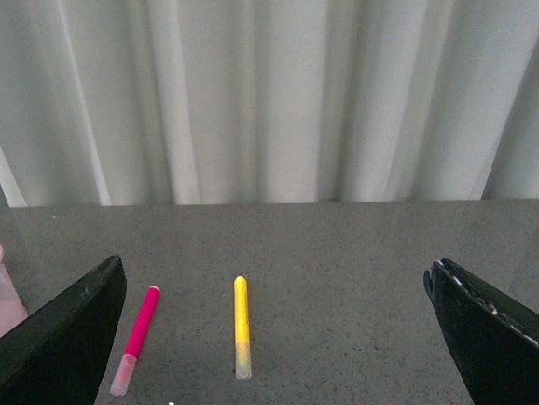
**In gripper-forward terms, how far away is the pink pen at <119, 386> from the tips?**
about 0.130 metres

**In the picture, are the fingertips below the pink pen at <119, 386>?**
no

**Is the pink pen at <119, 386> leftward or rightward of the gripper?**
left

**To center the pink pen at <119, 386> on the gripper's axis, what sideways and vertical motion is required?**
left: 0.123 metres and down: 0.270 metres

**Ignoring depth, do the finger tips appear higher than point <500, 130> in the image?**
no

